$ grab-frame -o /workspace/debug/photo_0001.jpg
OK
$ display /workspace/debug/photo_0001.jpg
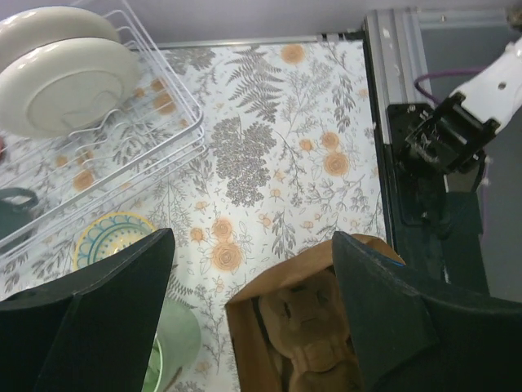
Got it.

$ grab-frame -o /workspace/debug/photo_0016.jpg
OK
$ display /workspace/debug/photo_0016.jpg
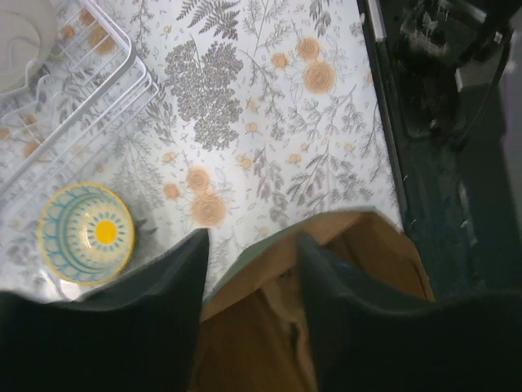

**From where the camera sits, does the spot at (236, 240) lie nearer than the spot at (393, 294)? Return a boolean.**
False

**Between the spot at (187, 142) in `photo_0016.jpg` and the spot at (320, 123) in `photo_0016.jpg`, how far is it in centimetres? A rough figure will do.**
Approximately 17cm.

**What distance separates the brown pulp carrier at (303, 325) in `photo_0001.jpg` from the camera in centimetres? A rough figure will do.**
Approximately 40cm.

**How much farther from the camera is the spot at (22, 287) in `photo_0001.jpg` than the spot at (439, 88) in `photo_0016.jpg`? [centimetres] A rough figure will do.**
9cm.

